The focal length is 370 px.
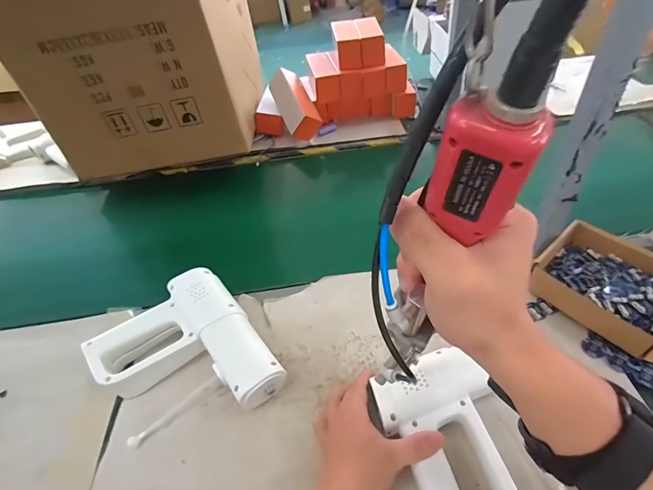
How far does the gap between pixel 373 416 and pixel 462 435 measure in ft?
0.346

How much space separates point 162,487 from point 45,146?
91.4 centimetres

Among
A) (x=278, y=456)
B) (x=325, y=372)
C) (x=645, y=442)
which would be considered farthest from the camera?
(x=325, y=372)

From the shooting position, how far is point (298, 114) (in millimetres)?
877

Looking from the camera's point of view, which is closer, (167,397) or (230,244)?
(167,397)

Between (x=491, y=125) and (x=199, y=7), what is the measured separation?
0.703 meters

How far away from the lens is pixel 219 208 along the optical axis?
0.974 metres

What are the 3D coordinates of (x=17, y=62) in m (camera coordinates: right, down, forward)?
(-0.538, -0.320, 0.700)

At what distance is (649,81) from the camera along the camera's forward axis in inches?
38.72

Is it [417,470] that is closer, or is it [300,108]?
[417,470]

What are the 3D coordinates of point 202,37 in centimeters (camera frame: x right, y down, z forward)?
(-22.2, -37.5, 69.5)

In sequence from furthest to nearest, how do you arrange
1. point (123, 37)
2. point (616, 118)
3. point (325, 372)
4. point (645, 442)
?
point (616, 118) > point (123, 37) > point (325, 372) > point (645, 442)

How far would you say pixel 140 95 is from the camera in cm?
74.2

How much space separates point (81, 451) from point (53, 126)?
624 mm

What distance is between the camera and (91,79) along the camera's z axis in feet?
2.395

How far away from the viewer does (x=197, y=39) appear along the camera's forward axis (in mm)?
695

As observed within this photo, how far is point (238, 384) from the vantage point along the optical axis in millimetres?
445

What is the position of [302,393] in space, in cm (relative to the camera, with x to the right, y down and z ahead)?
(-2.8, 18.8, 47.8)

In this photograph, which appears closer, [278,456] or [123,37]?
[278,456]

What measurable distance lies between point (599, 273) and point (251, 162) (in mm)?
726

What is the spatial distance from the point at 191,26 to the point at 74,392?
24.05 inches

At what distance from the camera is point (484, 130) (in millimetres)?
141

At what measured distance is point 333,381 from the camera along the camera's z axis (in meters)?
0.481
